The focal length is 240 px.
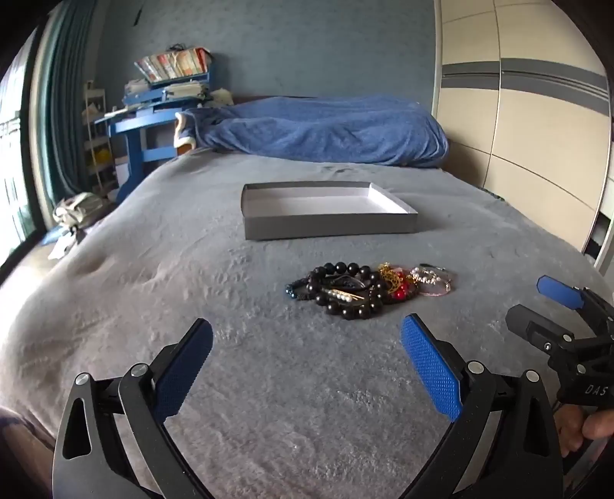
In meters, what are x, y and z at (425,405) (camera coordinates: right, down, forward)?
(0.086, 0.111, 0.131)

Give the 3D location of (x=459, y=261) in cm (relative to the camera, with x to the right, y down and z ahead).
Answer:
(24.0, 1.3, 31.6)

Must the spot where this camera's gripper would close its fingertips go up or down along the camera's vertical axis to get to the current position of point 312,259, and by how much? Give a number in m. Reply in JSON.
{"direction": "up", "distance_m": 0.028}

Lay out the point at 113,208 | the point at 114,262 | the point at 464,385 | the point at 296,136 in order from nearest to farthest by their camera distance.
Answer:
the point at 464,385 < the point at 114,262 < the point at 296,136 < the point at 113,208

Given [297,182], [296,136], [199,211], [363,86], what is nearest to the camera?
[199,211]

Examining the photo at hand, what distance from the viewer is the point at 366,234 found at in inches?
14.62

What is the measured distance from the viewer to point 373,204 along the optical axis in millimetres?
492

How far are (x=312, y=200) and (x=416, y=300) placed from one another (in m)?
0.317

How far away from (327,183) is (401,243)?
22.8 centimetres

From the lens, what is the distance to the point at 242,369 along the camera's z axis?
0.529ft

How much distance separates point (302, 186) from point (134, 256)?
35.7 centimetres

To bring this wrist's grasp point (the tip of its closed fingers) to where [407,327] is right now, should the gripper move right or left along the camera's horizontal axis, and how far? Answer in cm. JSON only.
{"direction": "right", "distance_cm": 5.1}

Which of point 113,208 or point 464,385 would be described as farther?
point 113,208

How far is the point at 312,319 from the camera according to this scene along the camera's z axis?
21.5cm

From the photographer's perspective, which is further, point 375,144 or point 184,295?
point 375,144

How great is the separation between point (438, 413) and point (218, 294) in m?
0.232

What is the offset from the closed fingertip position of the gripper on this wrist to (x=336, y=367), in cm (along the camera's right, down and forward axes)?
(2.3, 5.4, 3.7)

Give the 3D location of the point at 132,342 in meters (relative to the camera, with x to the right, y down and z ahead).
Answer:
(-0.160, 0.082, 0.162)

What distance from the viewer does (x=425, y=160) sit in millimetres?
1007

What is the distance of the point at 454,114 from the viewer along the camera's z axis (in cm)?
143.9

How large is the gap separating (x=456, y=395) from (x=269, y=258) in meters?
0.265

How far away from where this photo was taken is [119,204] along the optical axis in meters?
1.384

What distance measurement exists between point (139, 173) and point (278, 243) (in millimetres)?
1938

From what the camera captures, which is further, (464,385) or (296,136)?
(296,136)

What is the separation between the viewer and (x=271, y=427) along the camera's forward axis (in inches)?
4.76

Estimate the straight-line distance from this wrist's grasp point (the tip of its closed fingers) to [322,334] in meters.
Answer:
0.079

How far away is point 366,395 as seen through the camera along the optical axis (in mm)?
144
